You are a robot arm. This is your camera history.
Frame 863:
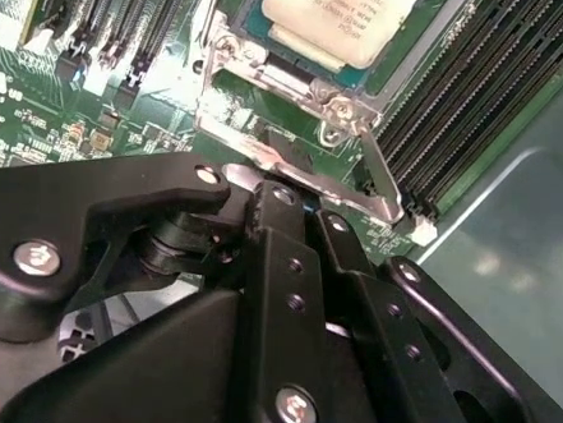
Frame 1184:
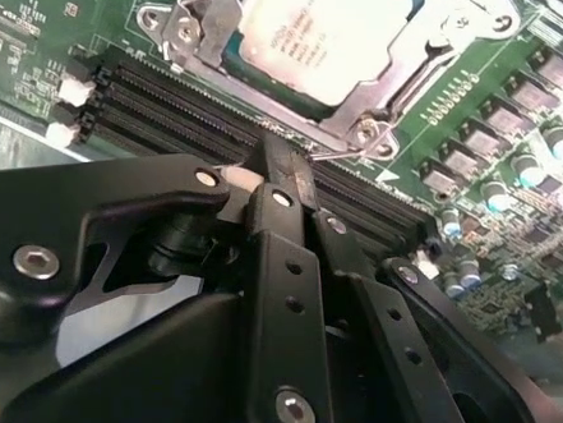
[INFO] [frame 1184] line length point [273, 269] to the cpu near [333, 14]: 9 centimetres.
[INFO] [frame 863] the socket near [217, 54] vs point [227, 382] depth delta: 10 centimetres.
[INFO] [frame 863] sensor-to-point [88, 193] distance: 9 centimetres.
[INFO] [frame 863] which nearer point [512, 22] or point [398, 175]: Point [512, 22].
